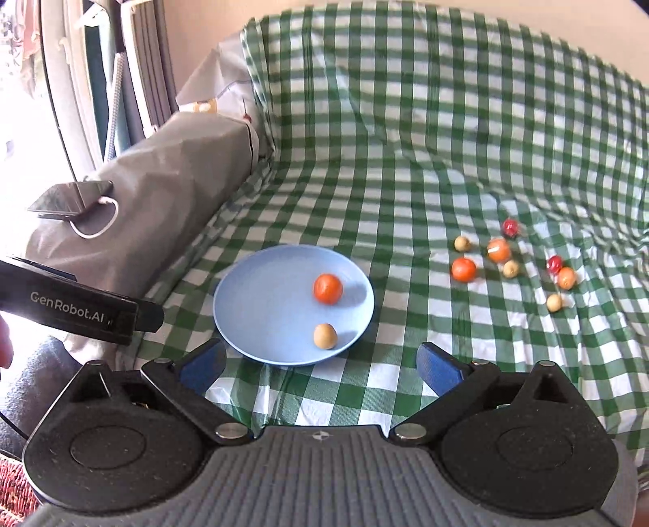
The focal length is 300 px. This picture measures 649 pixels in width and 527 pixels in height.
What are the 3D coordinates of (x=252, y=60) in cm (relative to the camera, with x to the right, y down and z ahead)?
(-16.7, -51.0, 58.9)

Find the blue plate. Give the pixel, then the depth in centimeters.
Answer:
(260, 300), 38.8 centimeters

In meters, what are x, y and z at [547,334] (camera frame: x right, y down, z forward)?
(0.312, 0.087, 0.329)

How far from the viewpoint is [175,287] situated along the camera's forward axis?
399 mm

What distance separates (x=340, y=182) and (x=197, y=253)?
335 mm

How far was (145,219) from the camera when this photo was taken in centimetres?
35.7

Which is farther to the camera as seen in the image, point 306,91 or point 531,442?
point 306,91

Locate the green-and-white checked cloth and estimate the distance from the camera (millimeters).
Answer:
(406,142), 605 millimeters

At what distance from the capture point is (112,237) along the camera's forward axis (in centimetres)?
30.4

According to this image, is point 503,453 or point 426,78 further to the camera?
point 426,78

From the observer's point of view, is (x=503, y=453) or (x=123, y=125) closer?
(x=503, y=453)

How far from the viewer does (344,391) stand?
0.993 feet

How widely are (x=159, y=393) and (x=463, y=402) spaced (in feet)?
0.262

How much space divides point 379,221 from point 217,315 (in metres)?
0.326

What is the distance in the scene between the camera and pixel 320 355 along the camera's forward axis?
0.318 meters

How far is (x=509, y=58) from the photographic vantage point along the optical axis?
468 millimetres

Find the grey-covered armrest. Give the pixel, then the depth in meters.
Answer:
(170,183), 0.406 meters

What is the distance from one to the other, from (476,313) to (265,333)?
10.88 inches

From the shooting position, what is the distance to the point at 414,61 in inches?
21.06

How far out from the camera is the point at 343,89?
1.967 ft
